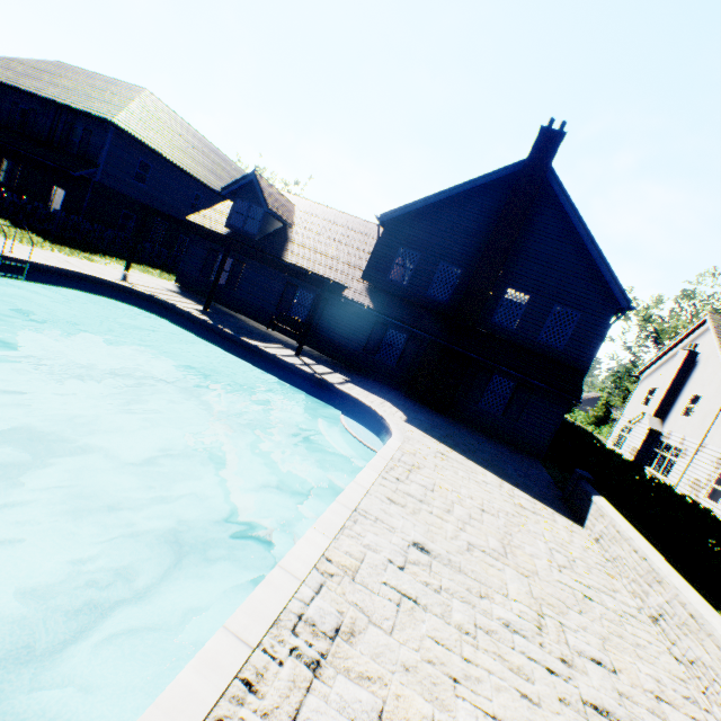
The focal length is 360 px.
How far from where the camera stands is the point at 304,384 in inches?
490

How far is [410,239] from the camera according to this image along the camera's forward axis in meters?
16.4

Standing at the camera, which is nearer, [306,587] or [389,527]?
[306,587]

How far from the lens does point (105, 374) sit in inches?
462

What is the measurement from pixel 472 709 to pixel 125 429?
9430 mm

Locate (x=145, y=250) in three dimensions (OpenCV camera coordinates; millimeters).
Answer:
(-13636, -6979, 22906)

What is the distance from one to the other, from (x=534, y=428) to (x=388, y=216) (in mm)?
11145

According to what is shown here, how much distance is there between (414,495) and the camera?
6527 millimetres

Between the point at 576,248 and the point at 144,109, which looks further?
the point at 144,109

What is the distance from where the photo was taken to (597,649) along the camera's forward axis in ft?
14.6

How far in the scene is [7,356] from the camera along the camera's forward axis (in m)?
10.3

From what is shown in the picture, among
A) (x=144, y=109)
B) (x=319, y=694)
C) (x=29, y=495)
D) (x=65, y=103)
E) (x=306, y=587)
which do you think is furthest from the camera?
(x=144, y=109)

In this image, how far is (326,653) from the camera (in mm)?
2930

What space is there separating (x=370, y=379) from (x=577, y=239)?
33.7ft

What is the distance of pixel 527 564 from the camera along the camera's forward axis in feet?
19.0

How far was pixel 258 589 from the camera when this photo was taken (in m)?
3.20

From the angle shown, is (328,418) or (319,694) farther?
(328,418)

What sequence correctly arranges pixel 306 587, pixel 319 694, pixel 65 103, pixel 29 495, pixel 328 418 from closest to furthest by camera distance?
1. pixel 319 694
2. pixel 306 587
3. pixel 29 495
4. pixel 328 418
5. pixel 65 103

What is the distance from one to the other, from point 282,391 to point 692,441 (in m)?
22.2

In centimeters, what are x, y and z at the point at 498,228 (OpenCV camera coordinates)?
(566, -542, 1477)

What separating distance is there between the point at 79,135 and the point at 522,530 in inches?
1421

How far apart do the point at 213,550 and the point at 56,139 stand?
92.6ft

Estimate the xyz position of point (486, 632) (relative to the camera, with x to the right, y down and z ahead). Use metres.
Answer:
(1.37, 2.97, 3.93)
